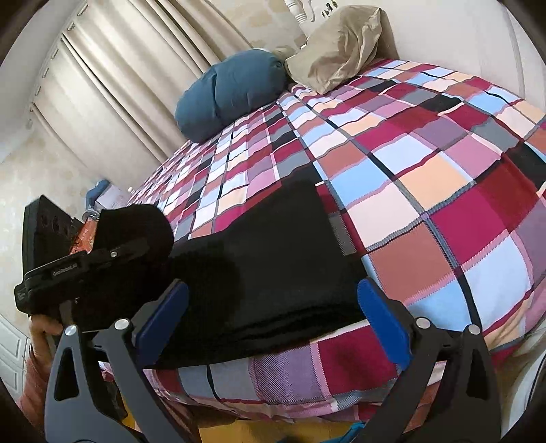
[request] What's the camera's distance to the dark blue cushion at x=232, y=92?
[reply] Around 71.7 cm.
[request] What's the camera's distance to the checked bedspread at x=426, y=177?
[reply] Around 17.1 cm.
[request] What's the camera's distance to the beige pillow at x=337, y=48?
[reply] Around 42.0 cm.
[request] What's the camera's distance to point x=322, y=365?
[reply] Around 13.9 cm.
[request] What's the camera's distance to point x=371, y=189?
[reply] Around 21.2 cm.
